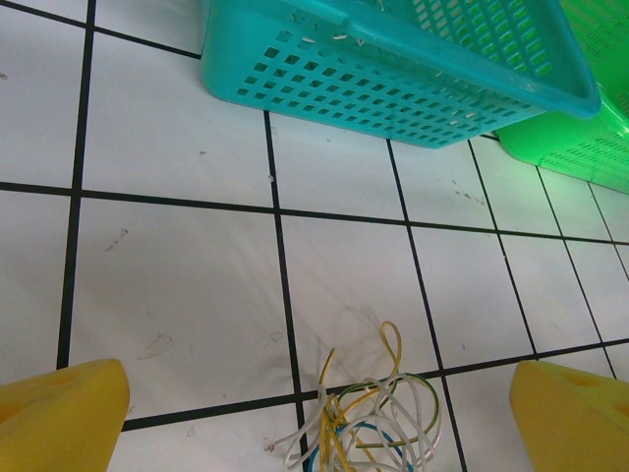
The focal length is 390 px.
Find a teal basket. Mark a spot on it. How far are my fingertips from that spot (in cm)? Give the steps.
Where the fingertips would meet: pixel (318, 379), depth ≈ 9.4 cm
Teal basket: pixel (393, 92), depth ≈ 21.9 cm
Forward = object depth - fingertip depth = 21.9 - 9.4 = 12.5 cm
Right of the fingertips ≈ 4.4 cm
Down from the fingertips ≈ -11.6 cm
Straight-line distance = sqrt(forward^2 + right^2 + down^2) = sqrt(12.5^2 + 4.4^2 + (-11.6)^2) = 17.6 cm
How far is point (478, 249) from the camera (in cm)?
30.0
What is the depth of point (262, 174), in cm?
22.8
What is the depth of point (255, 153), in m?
0.230
